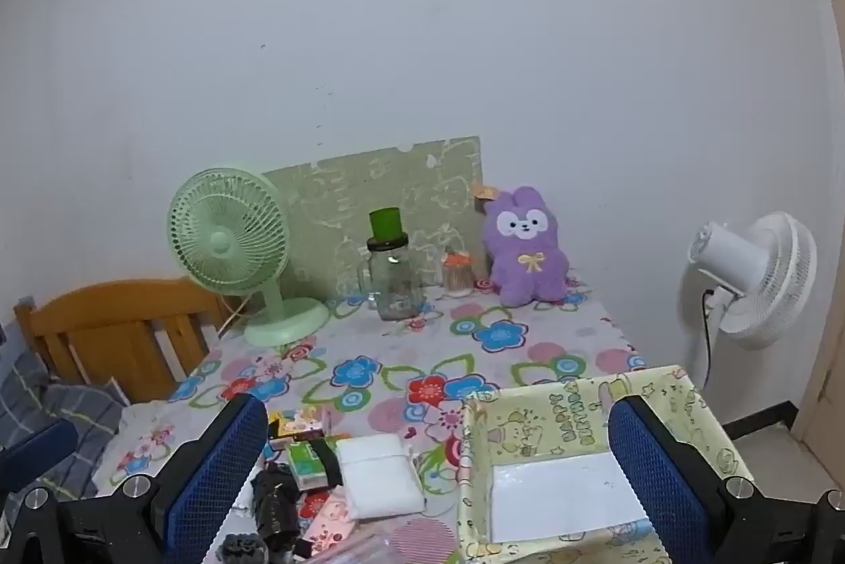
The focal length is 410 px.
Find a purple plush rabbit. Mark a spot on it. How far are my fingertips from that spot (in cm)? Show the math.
Where the fingertips would meet: at (440, 394), depth ≈ 12.9 cm
Purple plush rabbit: at (525, 251), depth ≈ 68.8 cm
Forward = object depth − fingertip depth = 68.8 − 12.9 = 55.9 cm
Right of the fingertips ≈ 14.8 cm
Down from the fingertips ≈ -8.7 cm
Distance = √(forward² + right² + down²) = √(55.9² + 14.8² + (-8.7)²) = 58.5 cm
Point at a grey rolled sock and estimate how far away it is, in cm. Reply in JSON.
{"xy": [244, 559], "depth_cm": 24.3}
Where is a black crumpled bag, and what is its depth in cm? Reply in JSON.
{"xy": [275, 502], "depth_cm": 32.1}
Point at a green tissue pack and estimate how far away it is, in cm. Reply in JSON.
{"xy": [311, 462], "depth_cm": 36.5}
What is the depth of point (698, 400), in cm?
27.1
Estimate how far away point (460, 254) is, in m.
0.735
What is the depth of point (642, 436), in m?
0.092
